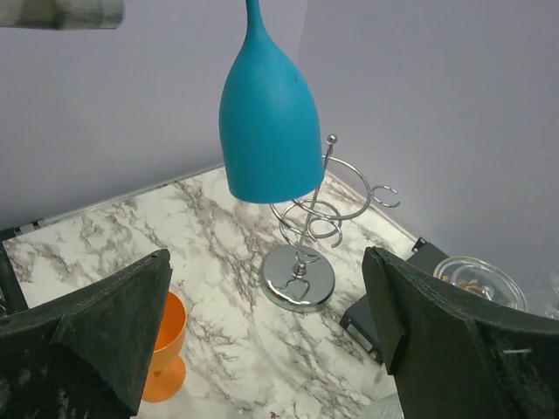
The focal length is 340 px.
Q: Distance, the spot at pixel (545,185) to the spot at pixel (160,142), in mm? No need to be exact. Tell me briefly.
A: Roughly 757 millimetres in a straight line.
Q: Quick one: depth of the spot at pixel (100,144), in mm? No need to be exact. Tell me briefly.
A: Looks like 678 millimetres.
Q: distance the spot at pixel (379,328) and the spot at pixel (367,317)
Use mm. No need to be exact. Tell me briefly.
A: Just about 477 millimetres.
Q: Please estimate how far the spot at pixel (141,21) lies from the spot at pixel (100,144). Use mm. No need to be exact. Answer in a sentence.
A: I'd say 245 millimetres.
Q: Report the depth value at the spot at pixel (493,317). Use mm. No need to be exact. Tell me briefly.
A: Depth: 73 millimetres.
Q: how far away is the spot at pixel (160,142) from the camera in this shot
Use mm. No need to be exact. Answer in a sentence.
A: It's roughly 769 millimetres from the lens.
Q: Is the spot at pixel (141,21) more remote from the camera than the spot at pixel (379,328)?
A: Yes
